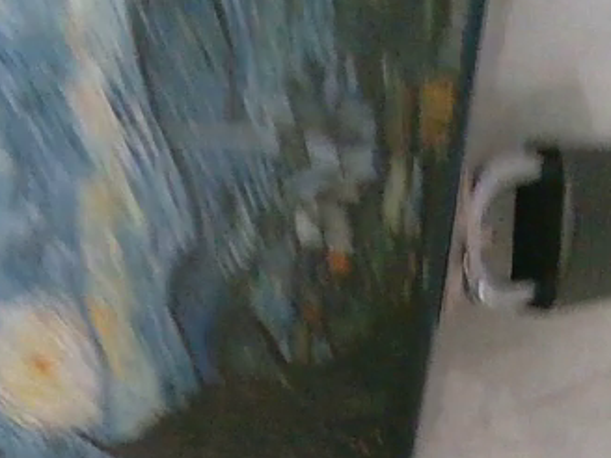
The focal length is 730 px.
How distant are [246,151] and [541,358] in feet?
0.327

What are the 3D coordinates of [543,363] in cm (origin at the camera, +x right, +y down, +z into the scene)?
(5.4, 3.1, 16.9)

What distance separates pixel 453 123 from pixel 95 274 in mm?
55

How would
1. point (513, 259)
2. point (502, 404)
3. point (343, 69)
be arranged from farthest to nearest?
point (502, 404)
point (513, 259)
point (343, 69)

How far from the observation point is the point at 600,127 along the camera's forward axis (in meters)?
0.162

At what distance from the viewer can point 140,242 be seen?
10.6cm

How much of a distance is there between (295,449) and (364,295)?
0.025 metres

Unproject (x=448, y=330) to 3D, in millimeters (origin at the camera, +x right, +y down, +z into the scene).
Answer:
(33, 24, 173)

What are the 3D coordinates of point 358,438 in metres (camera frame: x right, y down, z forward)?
(0.008, 0.030, 0.102)

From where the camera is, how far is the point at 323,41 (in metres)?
0.097

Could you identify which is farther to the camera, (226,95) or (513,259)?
(513,259)

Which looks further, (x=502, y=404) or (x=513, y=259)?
(x=502, y=404)

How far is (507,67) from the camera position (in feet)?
0.540

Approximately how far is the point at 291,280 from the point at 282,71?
2.8 cm

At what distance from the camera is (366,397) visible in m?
0.101

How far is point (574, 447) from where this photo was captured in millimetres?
169

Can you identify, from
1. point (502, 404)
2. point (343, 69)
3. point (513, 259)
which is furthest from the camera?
point (502, 404)

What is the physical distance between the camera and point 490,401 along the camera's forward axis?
0.172 m

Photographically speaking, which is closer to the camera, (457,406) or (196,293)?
(196,293)

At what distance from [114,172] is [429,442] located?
109 millimetres

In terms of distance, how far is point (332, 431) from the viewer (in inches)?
4.05

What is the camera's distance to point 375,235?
0.323ft
